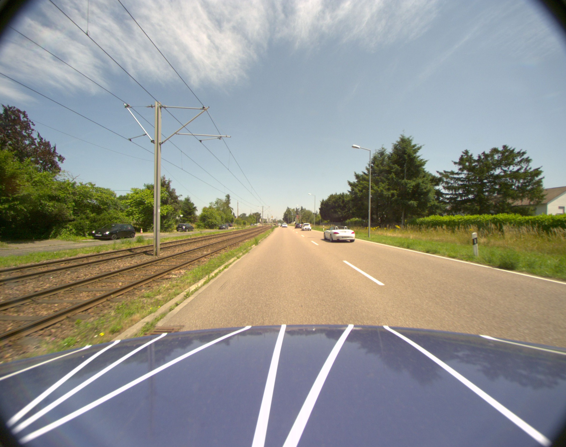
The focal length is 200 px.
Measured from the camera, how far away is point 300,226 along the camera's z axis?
54343mm

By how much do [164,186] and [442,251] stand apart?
33842mm

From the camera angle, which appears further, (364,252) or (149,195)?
(149,195)

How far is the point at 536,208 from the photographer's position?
36657mm

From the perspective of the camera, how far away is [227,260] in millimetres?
8901

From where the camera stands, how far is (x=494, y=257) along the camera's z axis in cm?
750

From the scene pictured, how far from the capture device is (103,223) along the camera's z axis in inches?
751

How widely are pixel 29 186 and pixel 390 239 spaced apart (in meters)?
27.3

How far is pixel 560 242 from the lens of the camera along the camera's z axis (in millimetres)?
8211

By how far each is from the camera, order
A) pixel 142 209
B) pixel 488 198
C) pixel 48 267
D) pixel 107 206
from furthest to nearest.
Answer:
pixel 488 198
pixel 142 209
pixel 107 206
pixel 48 267

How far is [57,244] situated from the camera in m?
14.6

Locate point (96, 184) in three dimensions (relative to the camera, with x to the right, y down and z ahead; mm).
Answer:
(-19392, -4241, 20539)

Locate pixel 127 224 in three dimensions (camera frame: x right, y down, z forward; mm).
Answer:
(-16633, -142, 21078)

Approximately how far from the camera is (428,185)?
26.8m

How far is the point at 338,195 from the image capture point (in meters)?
57.8

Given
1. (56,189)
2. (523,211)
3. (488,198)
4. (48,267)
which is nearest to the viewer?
(48,267)

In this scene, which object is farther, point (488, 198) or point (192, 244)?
point (488, 198)

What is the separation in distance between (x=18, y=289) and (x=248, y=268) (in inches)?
238

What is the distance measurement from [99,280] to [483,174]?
156 ft

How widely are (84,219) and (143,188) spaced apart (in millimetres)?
12601

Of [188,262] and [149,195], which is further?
[149,195]

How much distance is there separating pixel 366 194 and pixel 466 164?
17406mm

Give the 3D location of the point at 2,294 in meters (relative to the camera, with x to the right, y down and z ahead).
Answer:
(-6.73, 1.66, 4.75)
